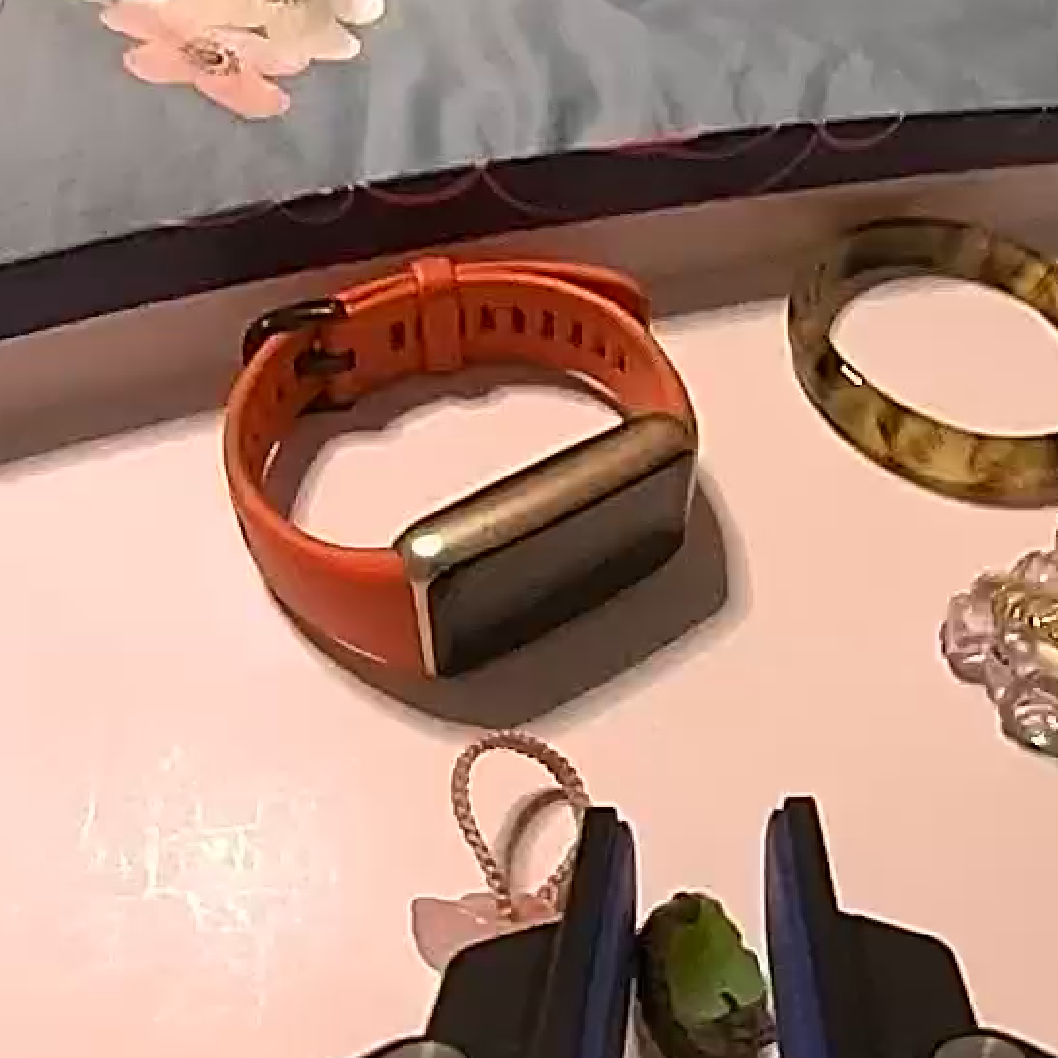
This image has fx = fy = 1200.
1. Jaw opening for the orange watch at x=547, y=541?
6.4 cm
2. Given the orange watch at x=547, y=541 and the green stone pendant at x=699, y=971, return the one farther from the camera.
The orange watch
